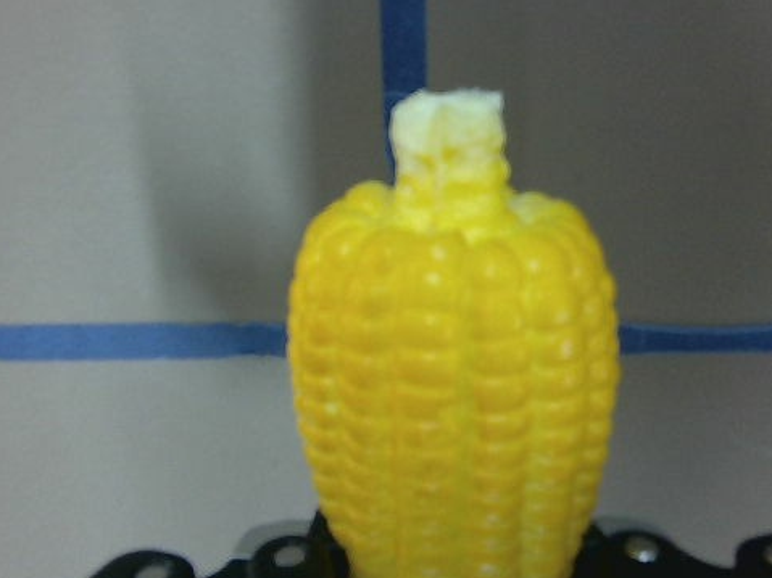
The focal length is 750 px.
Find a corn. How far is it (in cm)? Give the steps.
Pixel: (455, 324)
Opposite edges: (289, 346), (616, 346)
Size in the image = 616 - 289 = 327 px
Real size ~ 4.7 cm
Distance from the camera = focal length * real size / size in the image = 750 * 4.7 / 327 = 10.8 cm
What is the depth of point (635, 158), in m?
0.173
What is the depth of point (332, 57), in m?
0.168
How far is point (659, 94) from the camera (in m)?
0.169
